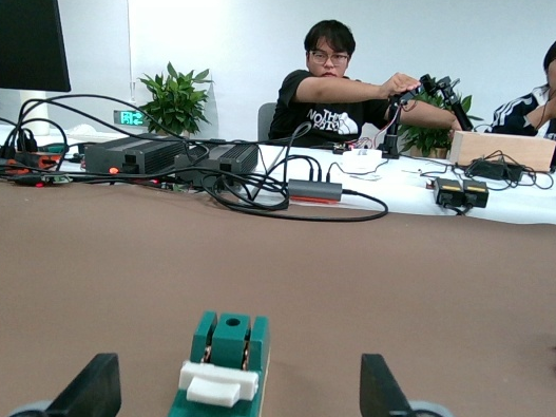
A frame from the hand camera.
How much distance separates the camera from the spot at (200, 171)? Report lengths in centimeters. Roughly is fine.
72 cm
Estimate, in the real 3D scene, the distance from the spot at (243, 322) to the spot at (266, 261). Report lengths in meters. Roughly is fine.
0.20 m
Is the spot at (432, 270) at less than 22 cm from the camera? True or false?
false
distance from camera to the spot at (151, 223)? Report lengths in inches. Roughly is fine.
21 in
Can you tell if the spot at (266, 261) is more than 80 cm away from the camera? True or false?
false
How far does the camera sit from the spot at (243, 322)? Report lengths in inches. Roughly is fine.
10 in
